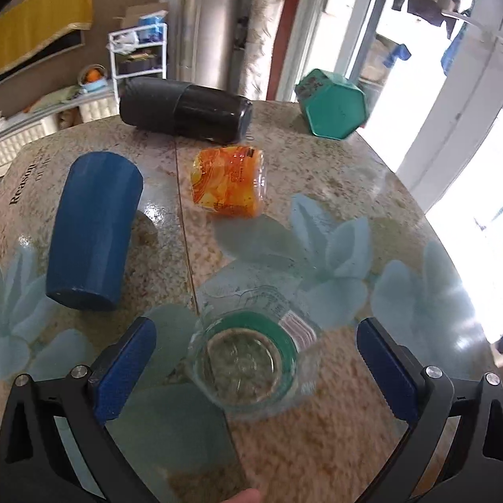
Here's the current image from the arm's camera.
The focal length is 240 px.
(1) I'm curious how wide the orange-and-yellow patterned cup is. Tell me briefly.
Solution: 6.3 cm or so.
(2) How far does the hexagonal container lie from the point of view of this shot? Tell me briefly.
Solution: Somewhere near 31.2 cm.
(3) How do the table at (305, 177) and the solid deep blue tumbler compare, which is closer to the camera? Answer in a sentence.
Solution: The solid deep blue tumbler is closer to the camera.
